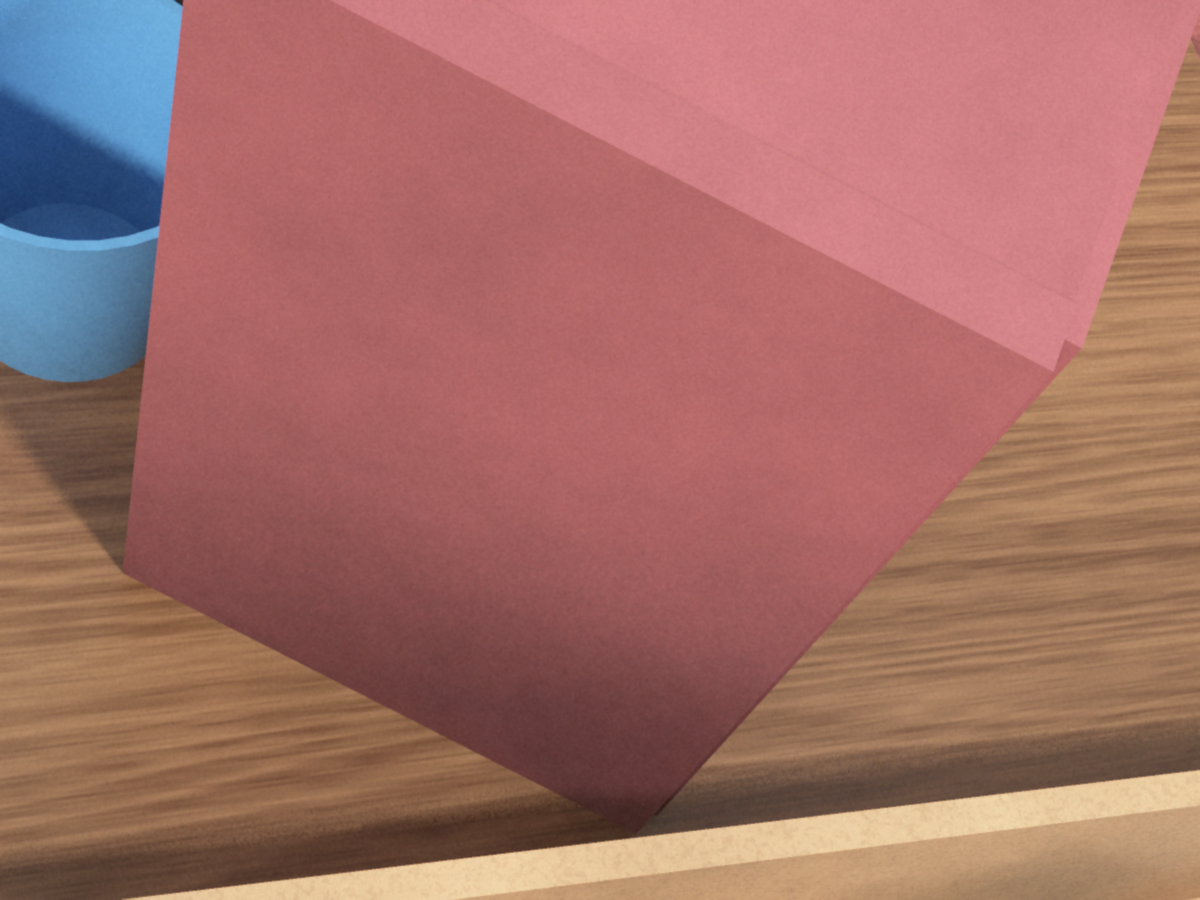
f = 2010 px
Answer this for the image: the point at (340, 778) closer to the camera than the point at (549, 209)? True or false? false
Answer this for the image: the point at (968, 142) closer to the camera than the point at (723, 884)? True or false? true
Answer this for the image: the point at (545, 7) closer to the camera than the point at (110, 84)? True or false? true
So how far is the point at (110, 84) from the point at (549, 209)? The estimated distance from the point at (549, 209) to the point at (110, 84) is 26.2 cm.
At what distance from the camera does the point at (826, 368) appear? The camera is separated from the point at (826, 368) by 36.7 cm.
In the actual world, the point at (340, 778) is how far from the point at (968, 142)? The point at (968, 142) lies at a distance from the point at (340, 778) of about 28.4 cm.
